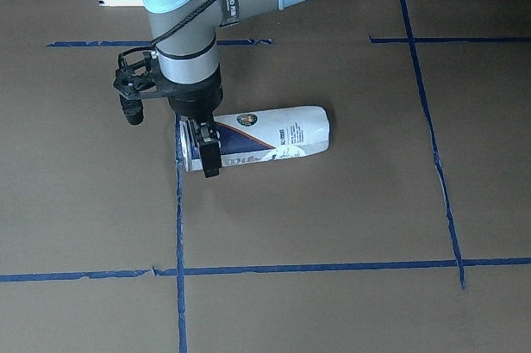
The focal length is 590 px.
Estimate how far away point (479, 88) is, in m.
0.982
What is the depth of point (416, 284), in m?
0.842
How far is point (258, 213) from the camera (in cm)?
87.5
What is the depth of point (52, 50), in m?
0.977
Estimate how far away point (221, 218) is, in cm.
87.3
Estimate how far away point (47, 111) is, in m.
0.929
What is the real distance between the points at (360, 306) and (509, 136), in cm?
38.4
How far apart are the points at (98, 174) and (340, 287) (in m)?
0.390
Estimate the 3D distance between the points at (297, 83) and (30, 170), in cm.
44.3
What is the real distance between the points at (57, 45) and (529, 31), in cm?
81.1
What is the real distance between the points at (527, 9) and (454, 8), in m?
0.131
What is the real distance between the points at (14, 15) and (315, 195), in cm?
59.1
